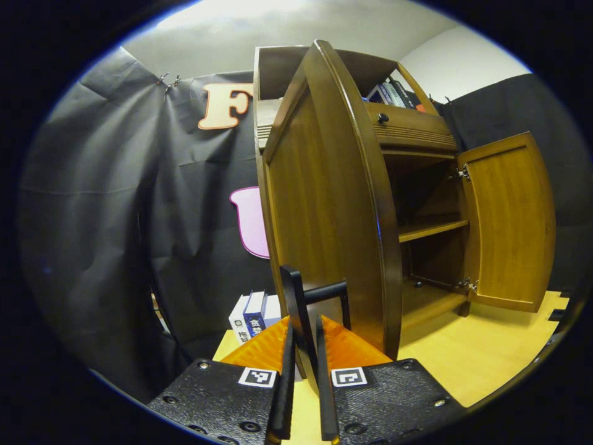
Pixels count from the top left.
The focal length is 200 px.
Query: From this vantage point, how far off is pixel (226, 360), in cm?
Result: Around 6.9 centimetres.
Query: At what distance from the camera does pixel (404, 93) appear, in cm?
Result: Around 49.8 centimetres.
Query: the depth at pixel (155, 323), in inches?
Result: Around 17.2 inches.
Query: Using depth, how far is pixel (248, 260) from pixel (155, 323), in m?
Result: Around 0.436 metres.
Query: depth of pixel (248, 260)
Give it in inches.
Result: Around 27.2 inches.
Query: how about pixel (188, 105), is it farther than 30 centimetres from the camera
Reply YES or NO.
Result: YES.
